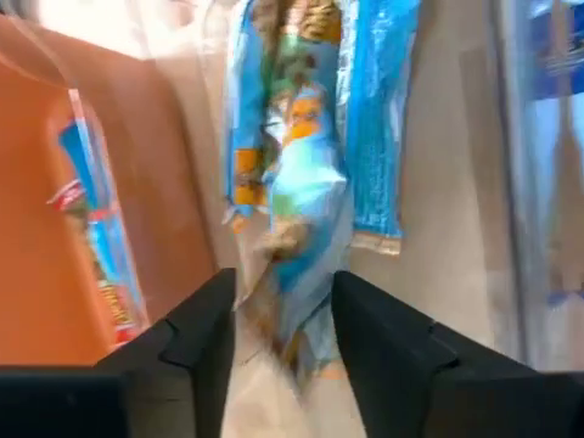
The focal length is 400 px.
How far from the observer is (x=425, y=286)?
0.213 meters

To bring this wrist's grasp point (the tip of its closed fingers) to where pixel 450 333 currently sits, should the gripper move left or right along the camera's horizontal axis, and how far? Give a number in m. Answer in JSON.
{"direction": "right", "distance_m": 0.028}

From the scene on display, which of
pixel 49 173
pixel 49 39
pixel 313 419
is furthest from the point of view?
pixel 49 173

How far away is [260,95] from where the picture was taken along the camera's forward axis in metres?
0.210

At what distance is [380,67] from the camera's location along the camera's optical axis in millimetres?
184

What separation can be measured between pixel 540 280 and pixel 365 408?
14.3 centimetres

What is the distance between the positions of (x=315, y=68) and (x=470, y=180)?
0.090m

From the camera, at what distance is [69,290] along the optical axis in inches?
12.95

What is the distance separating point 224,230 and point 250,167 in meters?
0.066

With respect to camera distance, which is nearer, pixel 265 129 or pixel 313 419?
pixel 265 129

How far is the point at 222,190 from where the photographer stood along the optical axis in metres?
0.263

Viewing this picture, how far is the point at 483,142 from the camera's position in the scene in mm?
187

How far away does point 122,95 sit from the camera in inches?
8.25

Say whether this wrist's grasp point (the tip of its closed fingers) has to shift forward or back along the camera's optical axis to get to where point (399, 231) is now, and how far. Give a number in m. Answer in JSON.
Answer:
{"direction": "forward", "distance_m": 0.101}

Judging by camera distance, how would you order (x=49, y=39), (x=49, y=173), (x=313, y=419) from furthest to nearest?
(x=49, y=173) > (x=313, y=419) > (x=49, y=39)

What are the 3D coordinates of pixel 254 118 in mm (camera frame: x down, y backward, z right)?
(-54, -212, -20)

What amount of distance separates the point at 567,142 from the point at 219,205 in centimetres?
18.9

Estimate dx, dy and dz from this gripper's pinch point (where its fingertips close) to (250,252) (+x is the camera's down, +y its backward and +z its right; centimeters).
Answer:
(0.2, -14.9, -2.8)

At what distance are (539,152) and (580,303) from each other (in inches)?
2.70

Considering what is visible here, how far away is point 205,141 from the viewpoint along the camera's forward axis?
0.262 meters

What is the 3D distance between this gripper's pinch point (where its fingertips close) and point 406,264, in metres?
0.122

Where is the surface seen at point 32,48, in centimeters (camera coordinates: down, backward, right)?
(-7.8, -16.8, -11.8)

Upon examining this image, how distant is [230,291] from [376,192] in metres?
0.127

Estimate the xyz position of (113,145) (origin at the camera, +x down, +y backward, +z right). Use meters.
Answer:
(-0.039, -0.200, -0.094)

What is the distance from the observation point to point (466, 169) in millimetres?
193

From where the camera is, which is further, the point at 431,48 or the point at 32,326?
the point at 32,326
